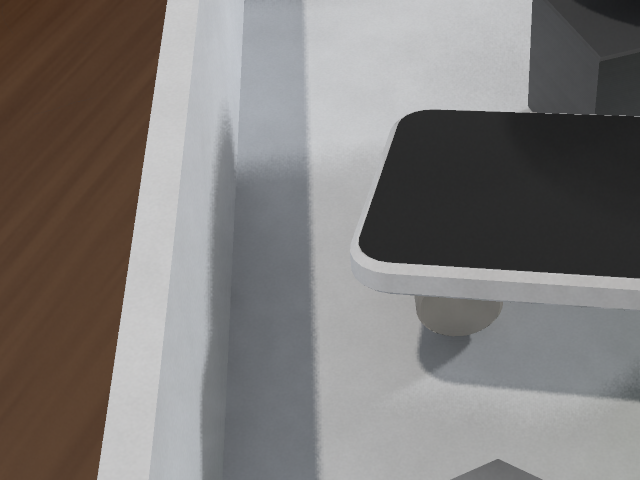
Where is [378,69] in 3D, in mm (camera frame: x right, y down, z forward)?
(20, -59, 403)

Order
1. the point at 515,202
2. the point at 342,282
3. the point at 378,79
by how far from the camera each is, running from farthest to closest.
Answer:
1. the point at 378,79
2. the point at 342,282
3. the point at 515,202

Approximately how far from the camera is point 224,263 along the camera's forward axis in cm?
31.3

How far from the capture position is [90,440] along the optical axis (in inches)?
11.43

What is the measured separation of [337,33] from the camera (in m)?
0.423

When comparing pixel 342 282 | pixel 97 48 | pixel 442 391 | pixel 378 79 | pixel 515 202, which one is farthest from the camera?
pixel 97 48

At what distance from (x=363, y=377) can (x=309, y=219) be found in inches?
2.58

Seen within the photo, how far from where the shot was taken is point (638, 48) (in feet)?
1.050

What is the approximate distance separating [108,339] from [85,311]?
0.56 inches

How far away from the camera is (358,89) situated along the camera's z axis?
39.4 cm

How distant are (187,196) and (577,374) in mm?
109

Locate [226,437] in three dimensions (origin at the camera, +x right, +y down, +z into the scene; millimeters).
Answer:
(-23, 48, 284)

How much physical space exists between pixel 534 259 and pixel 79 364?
0.130 metres

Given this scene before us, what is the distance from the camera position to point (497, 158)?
11.10 inches

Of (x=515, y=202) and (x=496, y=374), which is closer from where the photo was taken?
(x=515, y=202)

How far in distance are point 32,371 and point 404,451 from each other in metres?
0.103

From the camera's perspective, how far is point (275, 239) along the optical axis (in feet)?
1.110

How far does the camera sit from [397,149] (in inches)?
11.40

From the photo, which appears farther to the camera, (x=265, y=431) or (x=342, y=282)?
(x=342, y=282)

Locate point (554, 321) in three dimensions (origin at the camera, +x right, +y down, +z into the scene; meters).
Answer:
(0.061, 0.021, 0.304)

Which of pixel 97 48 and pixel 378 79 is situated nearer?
pixel 378 79

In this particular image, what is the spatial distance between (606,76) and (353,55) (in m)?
0.113

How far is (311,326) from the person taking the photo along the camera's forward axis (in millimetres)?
310
